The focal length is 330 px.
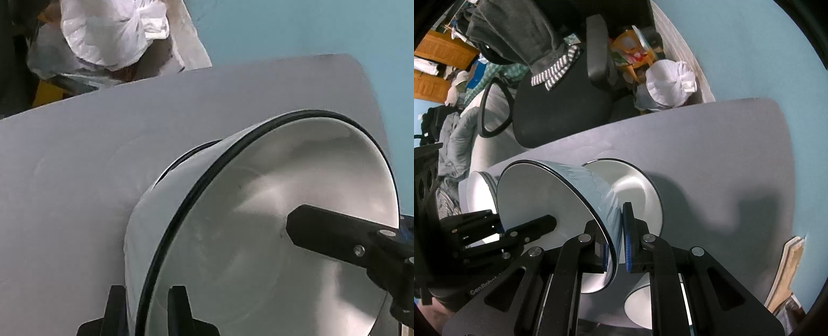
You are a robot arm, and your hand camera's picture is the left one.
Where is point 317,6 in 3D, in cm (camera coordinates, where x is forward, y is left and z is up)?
(34.6, -13.9, 19.6)

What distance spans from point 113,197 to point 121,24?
1.504 feet

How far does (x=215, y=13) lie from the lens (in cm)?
49.4

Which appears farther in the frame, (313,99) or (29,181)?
(313,99)

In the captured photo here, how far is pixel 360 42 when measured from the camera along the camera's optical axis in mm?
321

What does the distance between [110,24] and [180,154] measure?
437mm

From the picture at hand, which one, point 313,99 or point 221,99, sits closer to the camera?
point 221,99

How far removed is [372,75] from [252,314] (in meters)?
0.305

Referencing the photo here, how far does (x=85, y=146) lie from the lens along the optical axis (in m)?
0.174

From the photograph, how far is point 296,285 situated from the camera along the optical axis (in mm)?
141

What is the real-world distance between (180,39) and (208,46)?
8.0 cm

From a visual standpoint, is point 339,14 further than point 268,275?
Yes

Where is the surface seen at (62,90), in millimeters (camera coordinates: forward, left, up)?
(603, 285, 165)

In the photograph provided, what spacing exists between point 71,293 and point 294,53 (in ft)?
1.257

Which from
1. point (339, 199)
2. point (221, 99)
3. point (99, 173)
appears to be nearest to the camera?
point (339, 199)

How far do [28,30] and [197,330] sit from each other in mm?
656

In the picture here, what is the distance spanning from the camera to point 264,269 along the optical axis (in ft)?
0.456

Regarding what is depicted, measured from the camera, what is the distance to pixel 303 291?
141mm

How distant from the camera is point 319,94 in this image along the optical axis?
0.920 feet

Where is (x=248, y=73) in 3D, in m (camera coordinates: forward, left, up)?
(0.240, -0.033, 0.071)

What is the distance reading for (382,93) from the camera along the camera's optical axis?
323mm

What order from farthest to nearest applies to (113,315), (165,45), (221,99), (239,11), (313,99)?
(165,45), (239,11), (313,99), (221,99), (113,315)

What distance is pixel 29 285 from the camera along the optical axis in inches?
5.84
